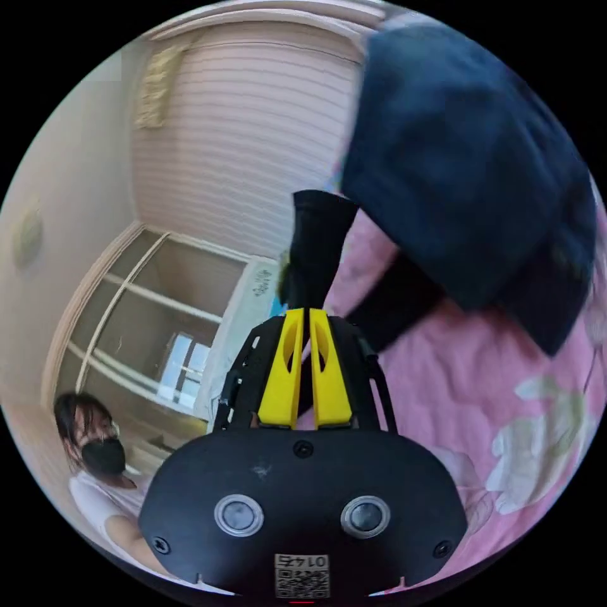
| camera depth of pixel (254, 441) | 4 centimeters. |
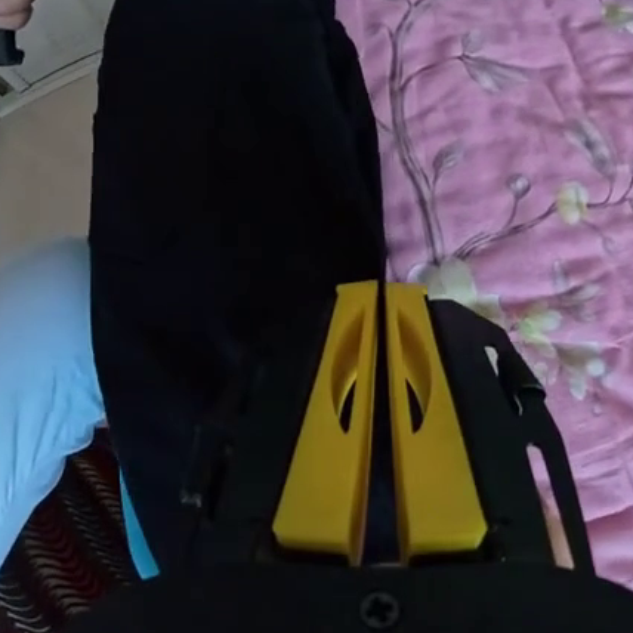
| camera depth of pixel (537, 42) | 25 centimeters. |
